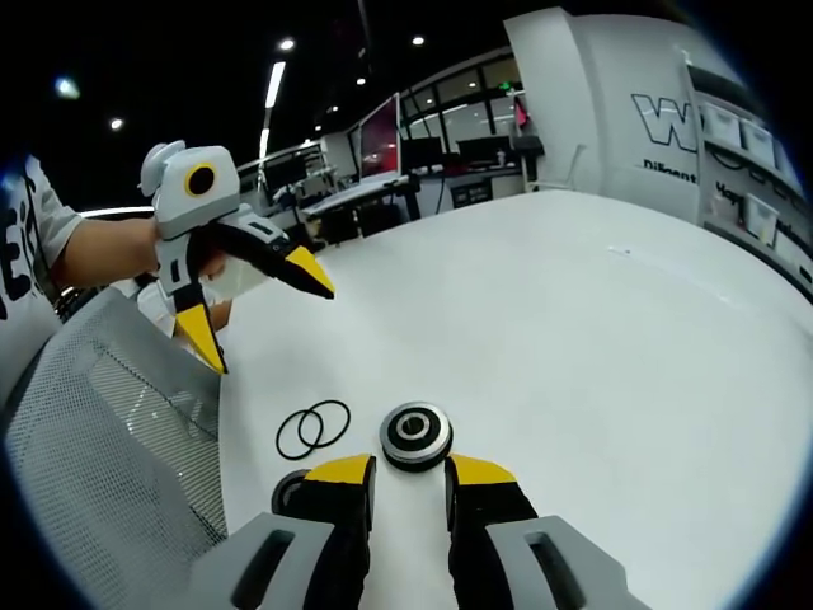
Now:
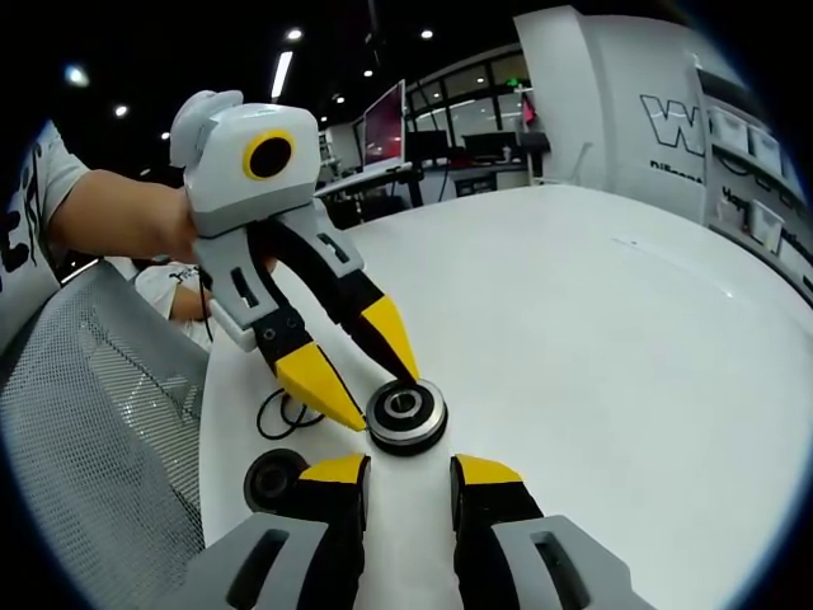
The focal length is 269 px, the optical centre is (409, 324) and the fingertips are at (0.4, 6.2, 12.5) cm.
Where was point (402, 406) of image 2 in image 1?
[412, 428]
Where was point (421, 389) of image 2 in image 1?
[428, 412]
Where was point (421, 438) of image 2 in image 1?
[429, 457]
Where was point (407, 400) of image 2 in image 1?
[416, 423]
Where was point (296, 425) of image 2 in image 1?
[314, 446]
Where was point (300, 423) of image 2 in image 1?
[318, 444]
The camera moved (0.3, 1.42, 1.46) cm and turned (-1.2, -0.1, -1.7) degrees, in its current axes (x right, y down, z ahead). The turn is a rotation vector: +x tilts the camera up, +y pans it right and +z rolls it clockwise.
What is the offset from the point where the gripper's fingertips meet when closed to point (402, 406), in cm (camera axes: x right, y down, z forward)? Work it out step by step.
Match in image 1: (412, 428)
Lens distortion: too large to triangulate
Depth by eye ≈ 13.2 cm
Right of the camera = (x - centre x) × depth / focal length = (402 - 409) × 13.2 / 269 = -0.3 cm
Down from the camera = (y - centre y) × depth / focal length = (406 - 324) × 13.2 / 269 = 4.0 cm
From the fingertips = (right, down, depth) - fingertips = (-0.3, 4.0, 13.2) - (0.4, 6.2, 12.5) = (-0.7, -2.2, 0.7) cm
Would the fingertips close on that exact spot? no
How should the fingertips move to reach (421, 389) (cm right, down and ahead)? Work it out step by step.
Match in image 1: (428, 412)
Lens distortion: too large to triangulate
Depth by eye ≈ 13.7 cm
Right of the camera = (x - centre x) × depth / focal length = (421 - 409) × 13.7 / 269 = 0.6 cm
Down from the camera = (y - centre y) × depth / focal length = (389 - 324) × 13.7 / 269 = 3.3 cm
From the fingertips = (right, down, depth) - fingertips = (0.6, 3.3, 13.7) - (0.4, 6.2, 12.5) = (0.2, -2.9, 1.2) cm
Would the fingertips close on that exact spot? no
